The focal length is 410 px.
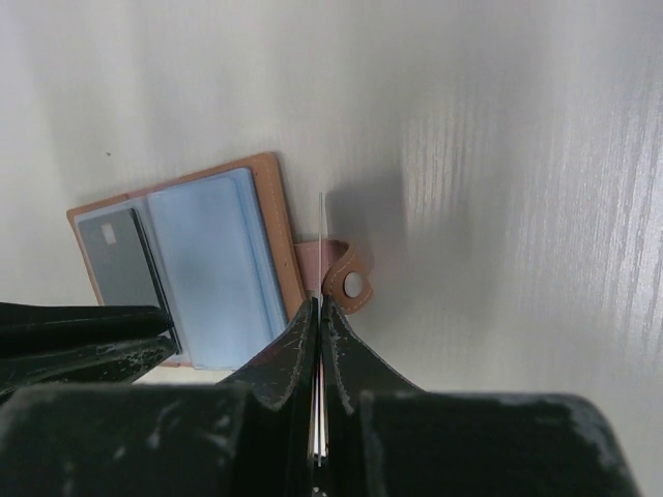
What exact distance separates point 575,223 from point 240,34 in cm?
14.7

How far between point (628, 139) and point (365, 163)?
0.084 m

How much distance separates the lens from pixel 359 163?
0.158 m

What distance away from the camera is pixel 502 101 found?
130 mm

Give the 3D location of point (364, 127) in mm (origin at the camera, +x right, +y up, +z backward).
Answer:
(12, 47, -154)

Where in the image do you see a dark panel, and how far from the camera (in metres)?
(112, 259), 0.233 metres

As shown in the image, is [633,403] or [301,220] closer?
[633,403]

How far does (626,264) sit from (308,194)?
0.116 metres

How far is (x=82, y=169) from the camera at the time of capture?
240 millimetres

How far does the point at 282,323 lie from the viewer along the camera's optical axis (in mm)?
186

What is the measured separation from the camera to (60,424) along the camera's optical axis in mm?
31

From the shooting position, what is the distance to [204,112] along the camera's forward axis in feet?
0.613

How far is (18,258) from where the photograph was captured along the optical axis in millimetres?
302

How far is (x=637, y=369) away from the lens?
0.131 metres

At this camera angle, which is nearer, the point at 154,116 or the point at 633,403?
the point at 633,403

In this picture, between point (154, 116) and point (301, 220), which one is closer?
point (301, 220)

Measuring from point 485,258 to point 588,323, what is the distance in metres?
0.039

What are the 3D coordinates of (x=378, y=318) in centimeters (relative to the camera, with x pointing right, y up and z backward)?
(2.0, -2.8, -17.1)
